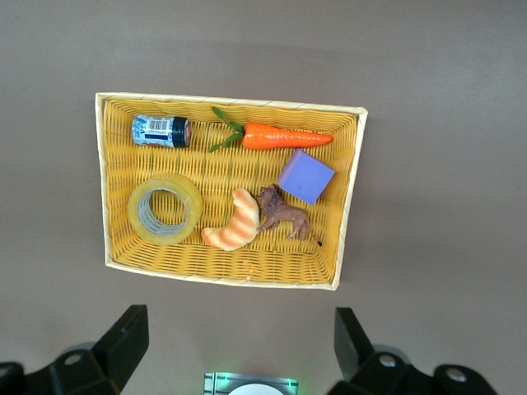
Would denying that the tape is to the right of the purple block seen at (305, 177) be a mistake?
No
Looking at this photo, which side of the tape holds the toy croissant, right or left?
Right
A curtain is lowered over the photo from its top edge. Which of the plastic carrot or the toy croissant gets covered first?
The plastic carrot
